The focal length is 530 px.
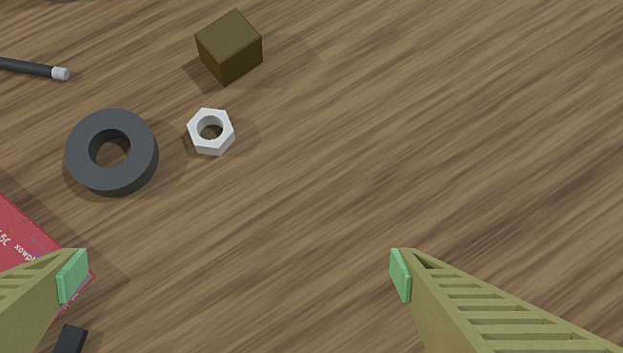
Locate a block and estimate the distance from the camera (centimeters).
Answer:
(230, 47), 40.2 centimeters

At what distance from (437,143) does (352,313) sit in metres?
0.152

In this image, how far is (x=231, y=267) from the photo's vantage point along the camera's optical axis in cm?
38.7

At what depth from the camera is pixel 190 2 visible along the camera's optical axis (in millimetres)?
460

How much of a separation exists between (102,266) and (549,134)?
1.196 feet

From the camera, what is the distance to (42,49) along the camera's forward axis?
0.436 metres

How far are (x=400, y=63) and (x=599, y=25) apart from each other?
182 millimetres

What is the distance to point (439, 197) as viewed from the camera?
415 millimetres

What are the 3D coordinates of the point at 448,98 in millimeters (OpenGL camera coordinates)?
(113, 64, -444)

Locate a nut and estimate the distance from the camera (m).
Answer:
(210, 119), 0.415 m

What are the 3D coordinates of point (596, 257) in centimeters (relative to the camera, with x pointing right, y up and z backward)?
(21.3, -6.0, -40.7)

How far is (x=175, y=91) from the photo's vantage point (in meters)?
0.431

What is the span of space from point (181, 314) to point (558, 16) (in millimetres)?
405

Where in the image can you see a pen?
[8, 64]

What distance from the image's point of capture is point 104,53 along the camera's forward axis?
1.438ft

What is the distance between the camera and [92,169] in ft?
1.263

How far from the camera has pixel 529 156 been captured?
43.1cm

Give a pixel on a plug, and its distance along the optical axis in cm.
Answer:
(66, 352), 35.1 cm
